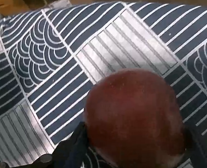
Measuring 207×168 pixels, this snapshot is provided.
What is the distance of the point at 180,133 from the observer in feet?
0.296

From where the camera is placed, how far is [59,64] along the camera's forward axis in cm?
17.4

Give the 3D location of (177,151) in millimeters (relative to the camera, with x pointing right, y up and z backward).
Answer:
(44, -42, -90)

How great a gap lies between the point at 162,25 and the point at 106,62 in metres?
0.062

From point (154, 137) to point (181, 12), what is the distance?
0.114m

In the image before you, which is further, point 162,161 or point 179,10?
point 179,10

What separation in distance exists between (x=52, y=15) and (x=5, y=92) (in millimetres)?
106

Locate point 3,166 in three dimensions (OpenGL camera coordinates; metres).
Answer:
(-0.058, -0.044, -0.074)

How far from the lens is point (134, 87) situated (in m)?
0.091

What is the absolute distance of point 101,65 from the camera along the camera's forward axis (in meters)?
0.160

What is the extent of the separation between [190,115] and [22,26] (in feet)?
0.734

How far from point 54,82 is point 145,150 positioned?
119mm

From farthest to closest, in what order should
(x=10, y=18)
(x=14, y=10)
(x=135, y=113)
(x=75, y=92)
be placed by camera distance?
(x=14, y=10), (x=10, y=18), (x=75, y=92), (x=135, y=113)

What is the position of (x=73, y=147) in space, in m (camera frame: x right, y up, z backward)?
(-0.018, -0.036, -0.090)

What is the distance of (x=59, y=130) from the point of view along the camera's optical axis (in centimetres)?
15.9

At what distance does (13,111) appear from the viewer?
6.82 inches

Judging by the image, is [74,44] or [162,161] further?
[74,44]

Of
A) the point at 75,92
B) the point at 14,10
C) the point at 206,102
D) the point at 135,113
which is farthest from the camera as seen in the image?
the point at 14,10

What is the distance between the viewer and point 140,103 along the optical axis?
3.43 inches

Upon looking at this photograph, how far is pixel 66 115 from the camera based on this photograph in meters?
0.161

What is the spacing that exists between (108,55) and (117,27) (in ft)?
0.090

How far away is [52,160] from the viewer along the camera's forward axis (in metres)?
0.079

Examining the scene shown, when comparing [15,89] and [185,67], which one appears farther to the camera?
[15,89]
